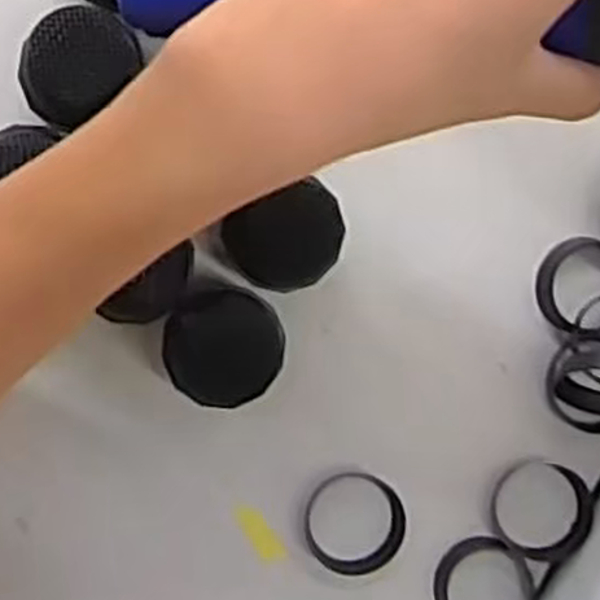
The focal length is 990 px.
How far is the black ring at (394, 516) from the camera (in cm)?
43.2
